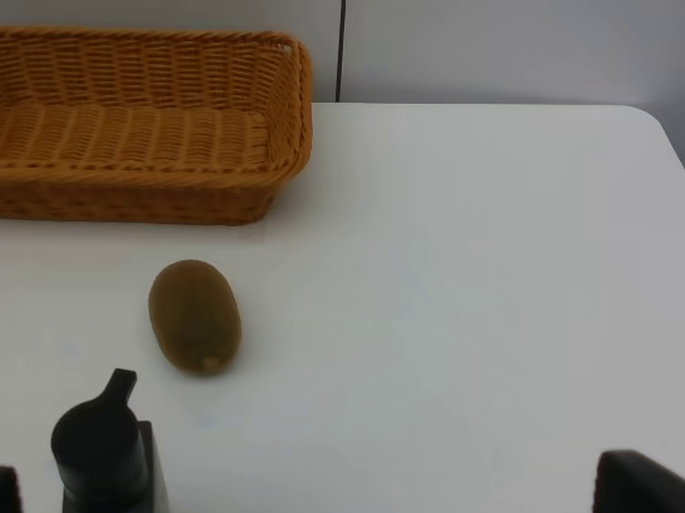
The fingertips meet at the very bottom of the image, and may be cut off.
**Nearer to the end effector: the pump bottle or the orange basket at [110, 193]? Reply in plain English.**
It would be the pump bottle.

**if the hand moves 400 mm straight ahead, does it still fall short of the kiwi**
No

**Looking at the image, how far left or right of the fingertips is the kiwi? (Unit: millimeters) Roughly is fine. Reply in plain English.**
Maybe 55 mm to the left.

